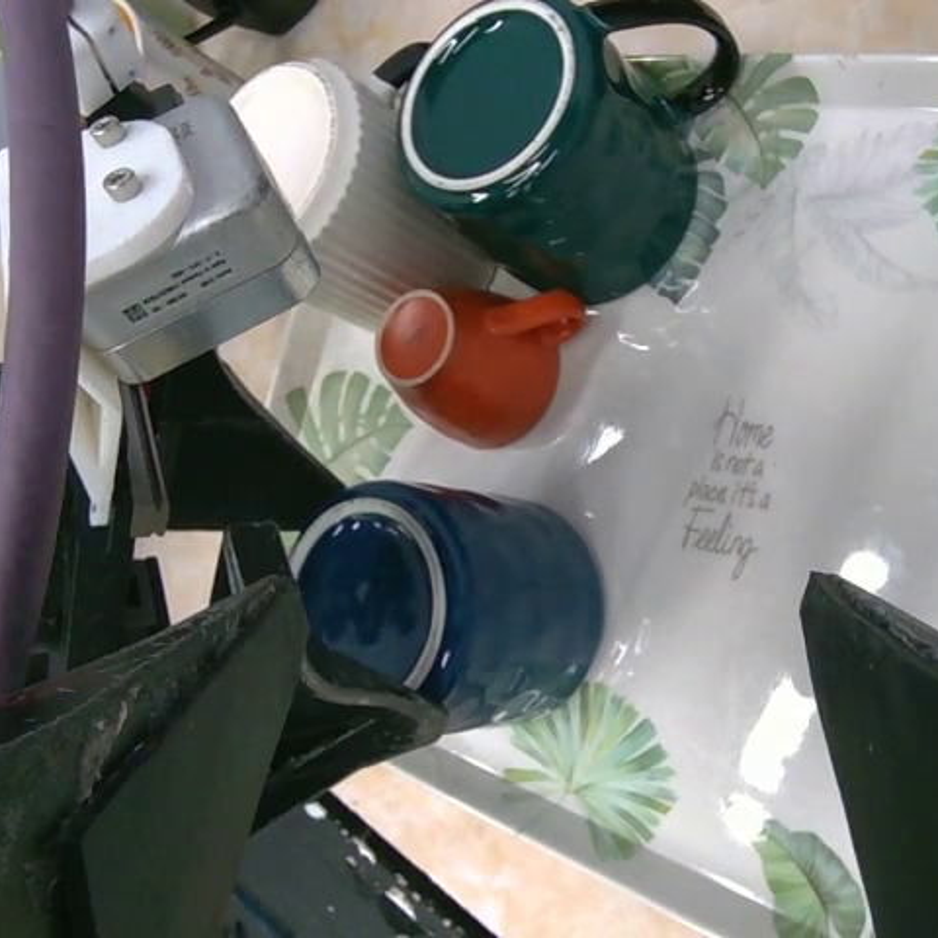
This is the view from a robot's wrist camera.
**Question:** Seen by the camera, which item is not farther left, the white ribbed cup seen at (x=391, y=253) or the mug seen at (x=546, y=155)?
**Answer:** The mug.

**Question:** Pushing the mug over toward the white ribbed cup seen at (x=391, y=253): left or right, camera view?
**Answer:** Left.

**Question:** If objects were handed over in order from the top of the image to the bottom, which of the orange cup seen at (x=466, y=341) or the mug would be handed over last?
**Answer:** The orange cup.

